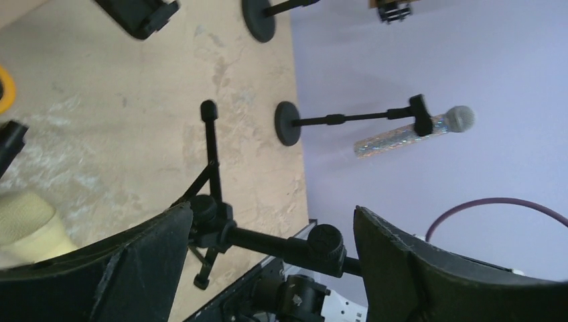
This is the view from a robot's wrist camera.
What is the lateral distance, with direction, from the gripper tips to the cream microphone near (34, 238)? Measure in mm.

216 millimeters to the left

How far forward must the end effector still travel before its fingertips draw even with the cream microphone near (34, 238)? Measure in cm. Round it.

4 centimeters

